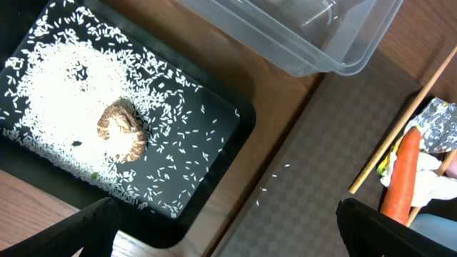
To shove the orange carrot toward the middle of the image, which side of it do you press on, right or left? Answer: Right
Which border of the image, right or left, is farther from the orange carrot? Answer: Left
